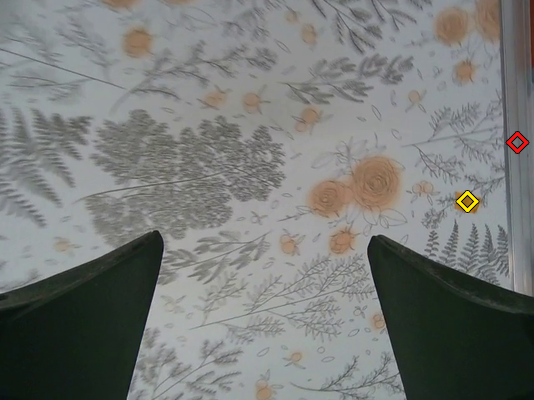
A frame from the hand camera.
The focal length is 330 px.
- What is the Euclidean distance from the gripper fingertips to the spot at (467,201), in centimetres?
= 22.4
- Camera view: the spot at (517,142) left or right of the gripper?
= right
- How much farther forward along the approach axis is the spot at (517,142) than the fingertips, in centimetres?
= 14.7
